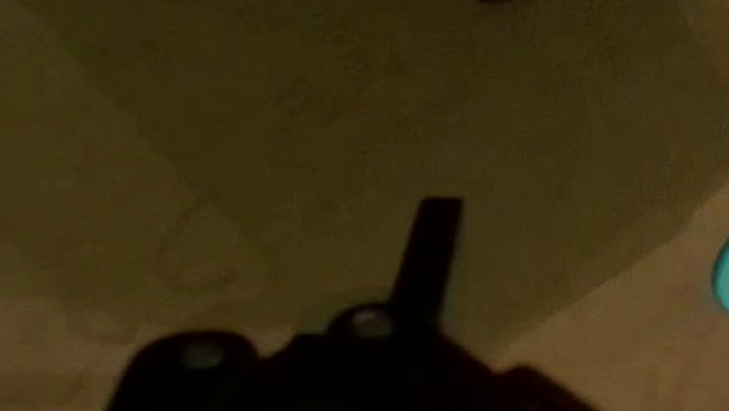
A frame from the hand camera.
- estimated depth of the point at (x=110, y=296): 112.7 centimetres
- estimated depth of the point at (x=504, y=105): 112.3 centimetres
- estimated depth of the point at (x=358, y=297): 121.3 centimetres
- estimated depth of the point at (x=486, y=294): 125.8 centimetres
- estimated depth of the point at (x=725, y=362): 142.9 centimetres
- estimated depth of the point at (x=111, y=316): 114.0 centimetres
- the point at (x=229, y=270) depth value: 114.9 centimetres
